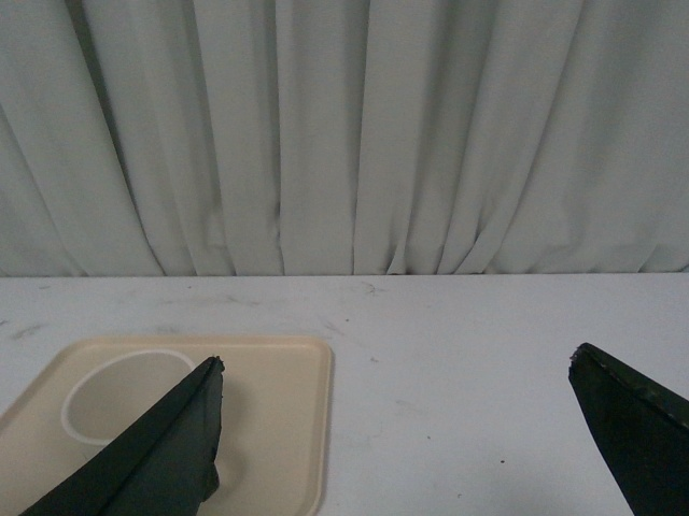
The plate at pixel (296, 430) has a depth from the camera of 40 cm.
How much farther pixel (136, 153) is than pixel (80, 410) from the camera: 20 cm.
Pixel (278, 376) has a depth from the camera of 46 cm.
